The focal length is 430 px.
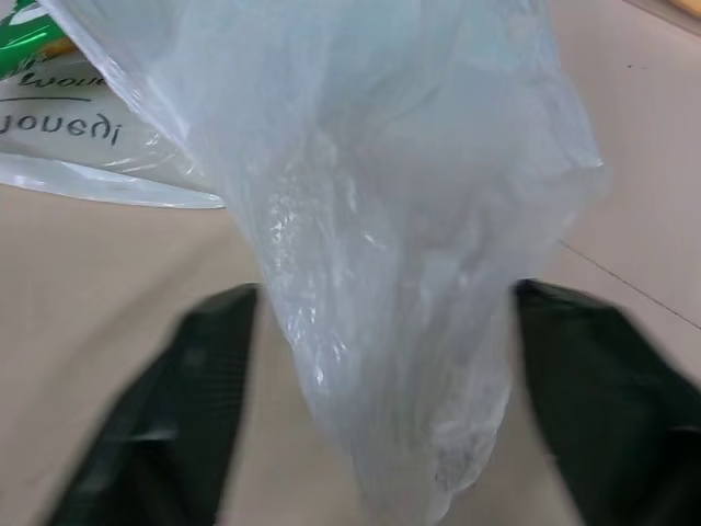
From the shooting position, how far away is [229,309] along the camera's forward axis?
0.272 ft

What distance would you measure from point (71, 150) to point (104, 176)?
0.018m

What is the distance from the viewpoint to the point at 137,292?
0.122 metres

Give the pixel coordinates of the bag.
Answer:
(382, 219)

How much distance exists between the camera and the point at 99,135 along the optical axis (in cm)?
14.7

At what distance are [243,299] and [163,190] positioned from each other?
0.212ft

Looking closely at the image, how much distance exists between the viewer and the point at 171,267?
12.3 cm

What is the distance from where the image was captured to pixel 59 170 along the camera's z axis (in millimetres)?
143

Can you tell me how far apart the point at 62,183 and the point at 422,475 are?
0.140 metres

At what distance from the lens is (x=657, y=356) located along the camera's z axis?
6.6cm

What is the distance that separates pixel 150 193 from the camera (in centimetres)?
13.6

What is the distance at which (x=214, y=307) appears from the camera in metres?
0.082

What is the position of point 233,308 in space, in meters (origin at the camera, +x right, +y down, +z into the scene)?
(-0.022, 0.009, 0.086)

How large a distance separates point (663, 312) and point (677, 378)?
0.257 feet

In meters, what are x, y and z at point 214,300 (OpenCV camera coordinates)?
(-0.026, 0.008, 0.087)
